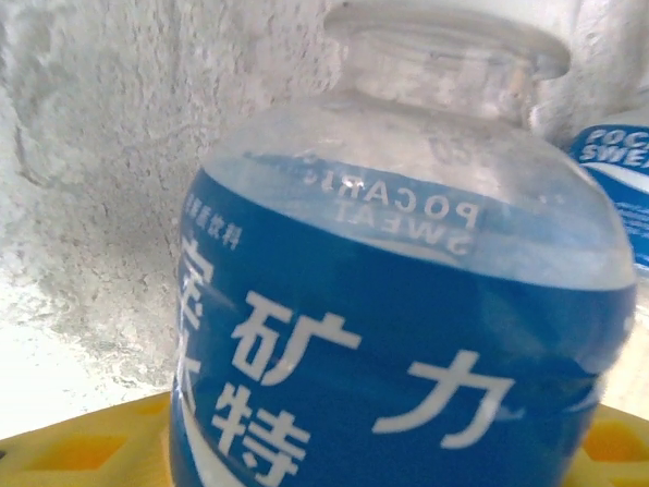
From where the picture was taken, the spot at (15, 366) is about 4.4in away.
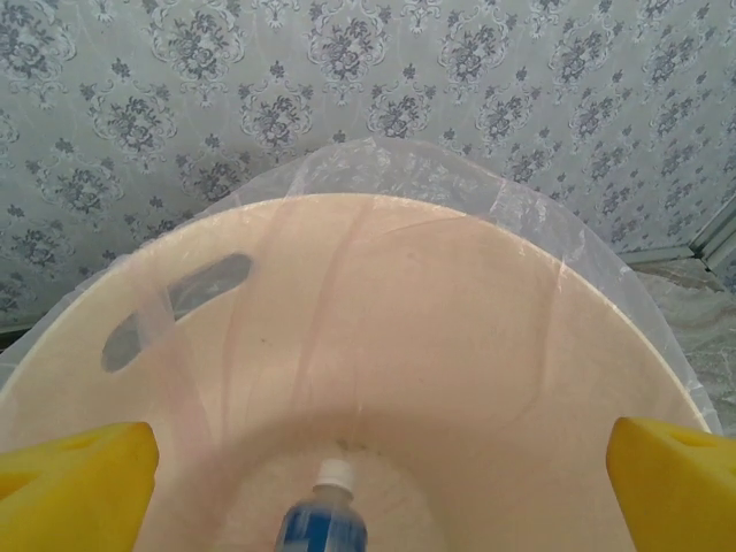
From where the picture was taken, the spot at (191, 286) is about 8.9in away.
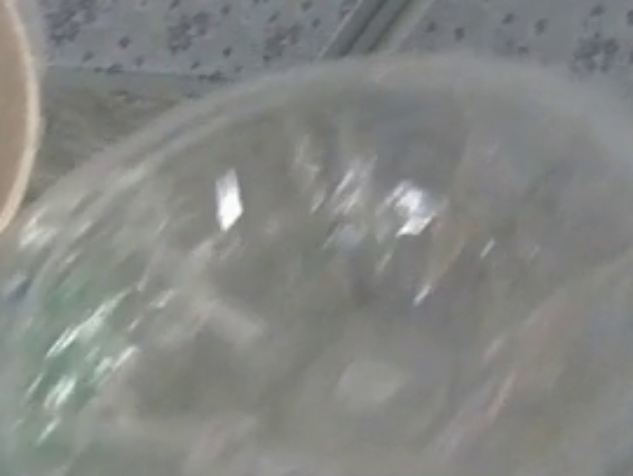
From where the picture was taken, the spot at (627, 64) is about 30.7in away.
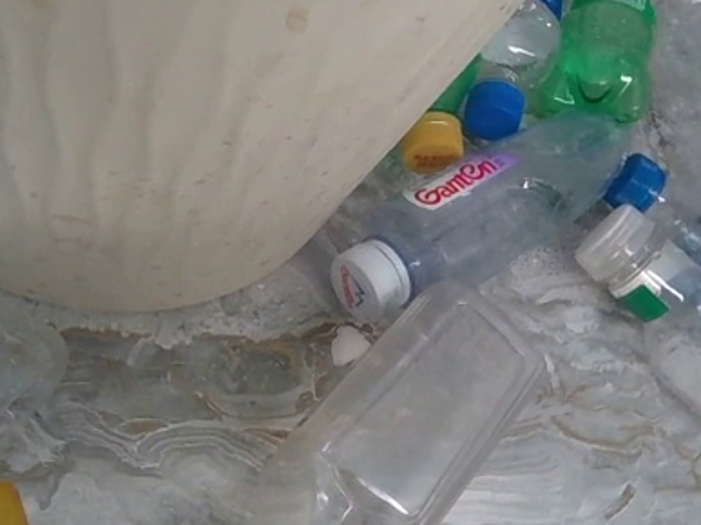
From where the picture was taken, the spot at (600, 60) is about 15.2in away.
